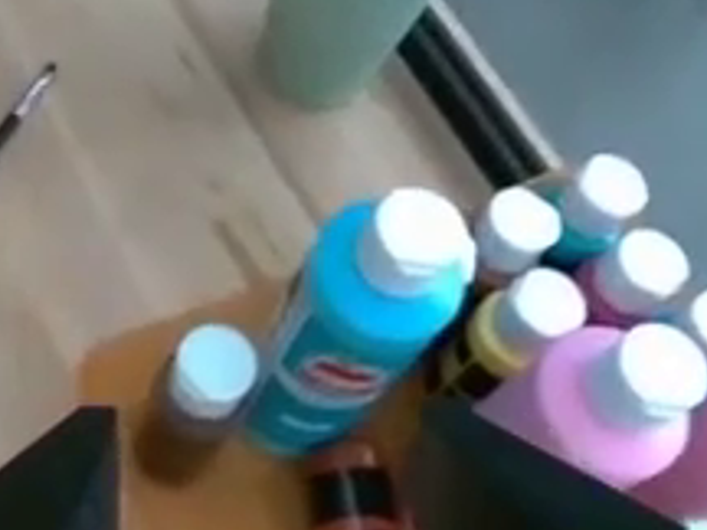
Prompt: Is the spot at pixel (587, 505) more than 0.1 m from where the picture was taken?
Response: no

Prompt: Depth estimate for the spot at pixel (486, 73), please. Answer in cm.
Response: 55.6 cm

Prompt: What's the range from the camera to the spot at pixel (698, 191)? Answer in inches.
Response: 66.8 in

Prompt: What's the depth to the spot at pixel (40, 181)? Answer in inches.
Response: 18.5 in

